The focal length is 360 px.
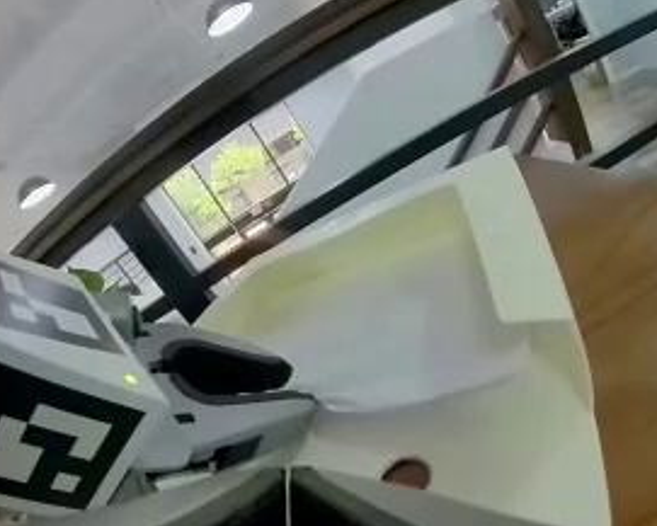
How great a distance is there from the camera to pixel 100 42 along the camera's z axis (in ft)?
11.312

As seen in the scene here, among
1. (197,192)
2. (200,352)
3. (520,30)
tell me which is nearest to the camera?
(200,352)

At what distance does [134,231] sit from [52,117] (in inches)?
198.60

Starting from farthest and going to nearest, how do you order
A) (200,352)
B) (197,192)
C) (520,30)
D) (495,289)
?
(197,192) > (520,30) > (200,352) > (495,289)

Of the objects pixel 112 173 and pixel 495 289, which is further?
pixel 112 173

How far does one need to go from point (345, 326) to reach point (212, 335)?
0.367 ft

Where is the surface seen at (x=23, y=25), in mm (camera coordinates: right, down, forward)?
(-2872, -2404, 2547)

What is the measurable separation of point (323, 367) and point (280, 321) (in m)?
0.107

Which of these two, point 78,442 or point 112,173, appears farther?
point 112,173

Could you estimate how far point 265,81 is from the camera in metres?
0.470

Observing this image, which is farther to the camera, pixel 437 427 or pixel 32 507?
pixel 437 427

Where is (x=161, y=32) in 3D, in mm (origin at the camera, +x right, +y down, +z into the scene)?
(-2015, -2936, 3946)

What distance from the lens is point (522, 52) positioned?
1799 mm

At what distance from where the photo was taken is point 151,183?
507mm

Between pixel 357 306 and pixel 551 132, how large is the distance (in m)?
2.285

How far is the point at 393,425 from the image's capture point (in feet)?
0.609

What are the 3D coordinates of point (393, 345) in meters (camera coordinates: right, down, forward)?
(0.045, 0.055, 0.242)

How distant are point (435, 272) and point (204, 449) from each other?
213mm

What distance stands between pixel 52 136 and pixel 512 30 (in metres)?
5.396

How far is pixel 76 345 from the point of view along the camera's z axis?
103 mm

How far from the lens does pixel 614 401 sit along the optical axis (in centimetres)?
13.5

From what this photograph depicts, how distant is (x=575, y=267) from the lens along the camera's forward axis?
0.225m

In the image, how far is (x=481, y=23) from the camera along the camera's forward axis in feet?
6.271
